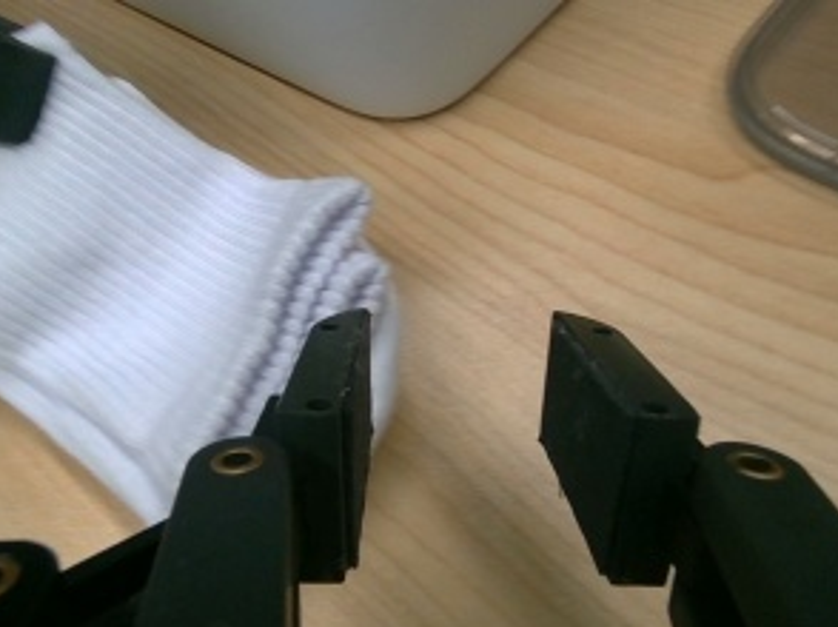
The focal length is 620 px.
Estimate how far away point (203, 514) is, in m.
0.061
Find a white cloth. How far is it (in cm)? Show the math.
Pixel: (89, 269)
Edges: (37, 422), (182, 131)
Span in the image = √((182 - 37)² + (422 - 131)²) = 325 px
Real span ≈ 8.1 cm
Distance from the camera = focal length · real span / span in the image = 620 · 8.1 / 325 = 15.5 cm
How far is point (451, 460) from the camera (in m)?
0.139
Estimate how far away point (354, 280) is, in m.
0.131
